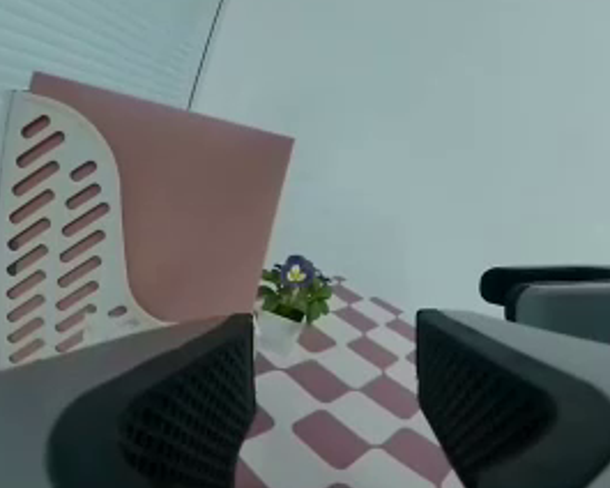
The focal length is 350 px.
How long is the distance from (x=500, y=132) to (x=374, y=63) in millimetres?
398

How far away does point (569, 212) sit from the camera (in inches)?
32.49

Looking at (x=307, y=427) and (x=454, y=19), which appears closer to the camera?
(x=307, y=427)

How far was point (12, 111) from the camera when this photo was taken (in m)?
0.219

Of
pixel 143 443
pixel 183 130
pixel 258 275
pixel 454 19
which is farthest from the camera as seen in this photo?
pixel 454 19

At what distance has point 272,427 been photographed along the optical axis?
413mm

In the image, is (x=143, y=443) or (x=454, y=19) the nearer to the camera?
(x=143, y=443)

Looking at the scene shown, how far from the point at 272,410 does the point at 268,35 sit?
2.900 feet

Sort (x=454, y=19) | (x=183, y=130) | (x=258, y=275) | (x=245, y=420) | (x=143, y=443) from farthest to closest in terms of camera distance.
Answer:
(x=454, y=19), (x=258, y=275), (x=183, y=130), (x=245, y=420), (x=143, y=443)

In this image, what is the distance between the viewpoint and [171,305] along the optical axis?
332 millimetres

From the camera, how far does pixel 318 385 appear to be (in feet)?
1.649

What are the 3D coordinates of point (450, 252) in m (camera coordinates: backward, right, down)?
(-0.892, 0.382, 0.033)

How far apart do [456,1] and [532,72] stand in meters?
0.303

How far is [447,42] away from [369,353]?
80.0 centimetres

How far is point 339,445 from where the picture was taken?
0.405 m

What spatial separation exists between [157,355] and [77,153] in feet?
0.813

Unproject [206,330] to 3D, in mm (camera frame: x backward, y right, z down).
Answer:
(-91, -25, 23)

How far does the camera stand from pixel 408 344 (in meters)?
0.667

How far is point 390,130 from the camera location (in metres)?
0.856

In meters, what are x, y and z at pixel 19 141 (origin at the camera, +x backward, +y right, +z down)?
(-0.229, -0.229, -0.067)

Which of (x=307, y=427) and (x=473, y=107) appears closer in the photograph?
(x=307, y=427)

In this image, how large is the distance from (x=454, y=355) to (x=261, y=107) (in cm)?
91.1

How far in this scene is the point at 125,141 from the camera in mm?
264
